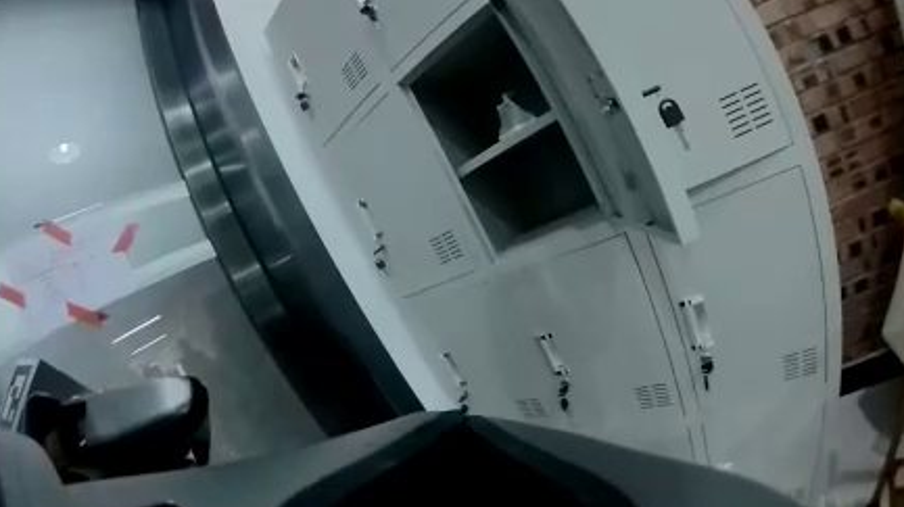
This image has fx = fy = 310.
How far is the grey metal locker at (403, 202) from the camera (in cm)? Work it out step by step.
True size: about 43.7 cm
Edge pixels: (362, 113), (441, 282)
Size in pixels = sqrt((441 - 362)^2 + (282 - 113)^2) = 187 px
Depth = focal length * true size / size in pixels = 310 * 43.7 / 187 = 72.4 cm
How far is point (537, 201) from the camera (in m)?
0.969
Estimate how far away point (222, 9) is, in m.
0.640
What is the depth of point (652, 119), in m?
0.237
